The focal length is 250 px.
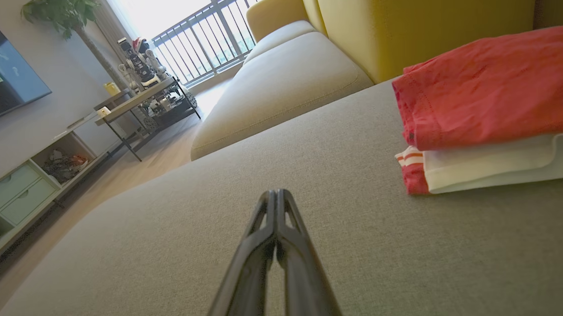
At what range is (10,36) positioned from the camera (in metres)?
2.291

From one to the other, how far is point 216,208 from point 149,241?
10.7 centimetres

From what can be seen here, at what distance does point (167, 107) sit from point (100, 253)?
300.0 cm

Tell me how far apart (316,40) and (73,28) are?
3.192 metres

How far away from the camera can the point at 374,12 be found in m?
0.551

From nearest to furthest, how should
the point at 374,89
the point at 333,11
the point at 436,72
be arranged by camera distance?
the point at 436,72 → the point at 374,89 → the point at 333,11

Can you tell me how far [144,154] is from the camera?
2.338 meters

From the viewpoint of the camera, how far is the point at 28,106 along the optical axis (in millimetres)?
2227

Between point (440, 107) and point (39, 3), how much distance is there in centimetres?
397.9

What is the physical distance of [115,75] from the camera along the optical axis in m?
3.158

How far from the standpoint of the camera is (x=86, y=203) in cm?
191.2

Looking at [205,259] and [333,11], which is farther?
[333,11]

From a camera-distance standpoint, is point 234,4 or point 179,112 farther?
point 234,4

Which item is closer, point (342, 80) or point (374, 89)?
point (374, 89)

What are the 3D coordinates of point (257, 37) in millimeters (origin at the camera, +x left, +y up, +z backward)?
(268, 1325, -2809)

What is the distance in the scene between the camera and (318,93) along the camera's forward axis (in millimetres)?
659

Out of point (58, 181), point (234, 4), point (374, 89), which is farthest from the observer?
point (234, 4)

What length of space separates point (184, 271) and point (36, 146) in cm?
288.9

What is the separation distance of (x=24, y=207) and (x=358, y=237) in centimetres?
247.9

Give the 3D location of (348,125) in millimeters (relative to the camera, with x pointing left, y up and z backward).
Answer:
(-91, 43, -345)

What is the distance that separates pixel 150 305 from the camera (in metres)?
0.232

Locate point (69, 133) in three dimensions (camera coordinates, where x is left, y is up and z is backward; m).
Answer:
(2.012, 0.238, -2.251)

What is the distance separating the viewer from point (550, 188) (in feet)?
0.561
